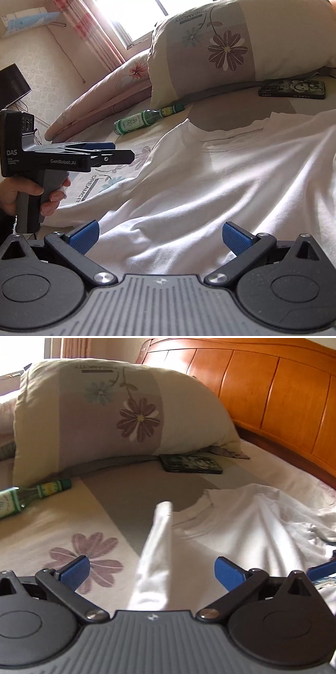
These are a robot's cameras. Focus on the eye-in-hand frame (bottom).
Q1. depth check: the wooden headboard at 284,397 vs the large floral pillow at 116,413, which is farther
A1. The wooden headboard is farther.

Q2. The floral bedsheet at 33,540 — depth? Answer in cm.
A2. I'd say 23.8 cm.

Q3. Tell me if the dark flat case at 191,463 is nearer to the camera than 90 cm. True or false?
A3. True.

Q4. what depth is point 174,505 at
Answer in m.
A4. I'd estimate 0.345 m.

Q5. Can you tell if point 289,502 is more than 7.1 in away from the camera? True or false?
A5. True.

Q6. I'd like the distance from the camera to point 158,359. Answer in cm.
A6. Close to 111.0 cm.

